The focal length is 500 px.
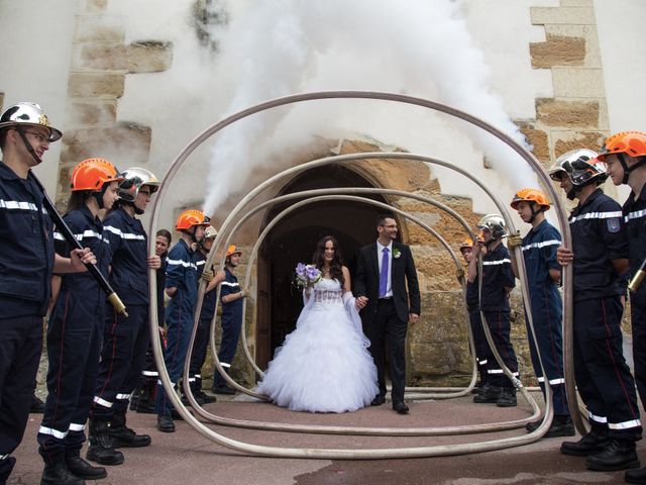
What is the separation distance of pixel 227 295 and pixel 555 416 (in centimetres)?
392

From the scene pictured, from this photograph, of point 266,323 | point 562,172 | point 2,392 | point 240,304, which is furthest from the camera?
point 266,323

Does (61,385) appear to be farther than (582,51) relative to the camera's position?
No

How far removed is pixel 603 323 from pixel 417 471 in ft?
4.54

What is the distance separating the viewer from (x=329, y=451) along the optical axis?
119 inches

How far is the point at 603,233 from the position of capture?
300cm

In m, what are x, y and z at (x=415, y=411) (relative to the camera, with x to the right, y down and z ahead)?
(0.88, 1.62, 4.82)

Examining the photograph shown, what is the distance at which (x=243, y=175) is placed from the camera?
6.50 metres

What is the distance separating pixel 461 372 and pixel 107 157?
213 inches

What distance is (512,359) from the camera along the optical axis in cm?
547

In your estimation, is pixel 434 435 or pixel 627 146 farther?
pixel 434 435

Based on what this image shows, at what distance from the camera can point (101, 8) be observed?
23.3 feet

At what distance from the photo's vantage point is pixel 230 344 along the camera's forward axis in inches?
243

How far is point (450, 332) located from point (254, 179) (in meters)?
3.22

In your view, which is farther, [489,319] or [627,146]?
[489,319]

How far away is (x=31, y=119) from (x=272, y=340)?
24.7 ft

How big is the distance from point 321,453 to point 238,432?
1.14 meters

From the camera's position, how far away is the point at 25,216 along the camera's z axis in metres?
2.27

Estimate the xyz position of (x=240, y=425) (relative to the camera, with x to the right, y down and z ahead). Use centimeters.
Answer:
(-66, 146, 401)

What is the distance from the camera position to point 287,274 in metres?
11.2

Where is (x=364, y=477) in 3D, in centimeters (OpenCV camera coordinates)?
(23, 128, 275)

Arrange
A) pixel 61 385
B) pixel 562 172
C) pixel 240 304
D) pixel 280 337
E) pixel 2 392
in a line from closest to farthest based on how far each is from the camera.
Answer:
1. pixel 2 392
2. pixel 61 385
3. pixel 562 172
4. pixel 240 304
5. pixel 280 337

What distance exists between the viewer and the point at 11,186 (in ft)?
7.37
